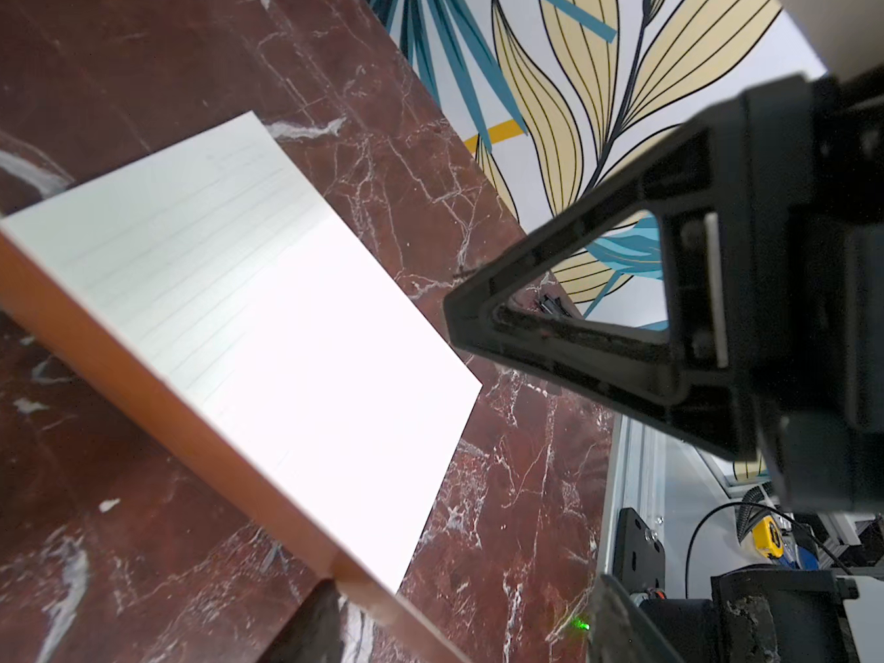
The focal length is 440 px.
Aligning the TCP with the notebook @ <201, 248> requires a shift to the left.
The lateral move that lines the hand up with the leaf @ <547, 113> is eighty-three millimetres right.
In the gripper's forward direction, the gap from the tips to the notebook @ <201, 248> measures one hundred thirty-nine millimetres.
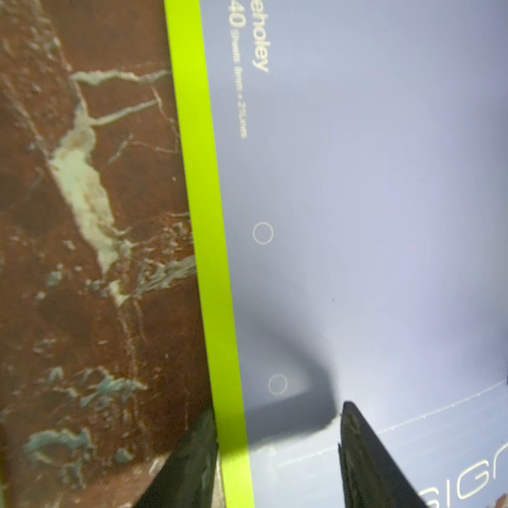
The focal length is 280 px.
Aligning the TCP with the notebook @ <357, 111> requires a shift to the right.
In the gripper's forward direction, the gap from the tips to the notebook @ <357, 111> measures forty-four millimetres.
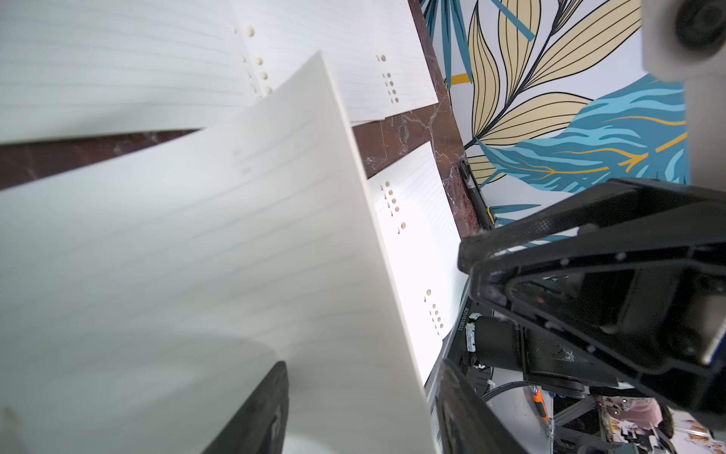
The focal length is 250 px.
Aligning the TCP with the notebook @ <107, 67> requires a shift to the left.
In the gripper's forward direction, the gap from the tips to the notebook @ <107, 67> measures seventy-six millimetres.
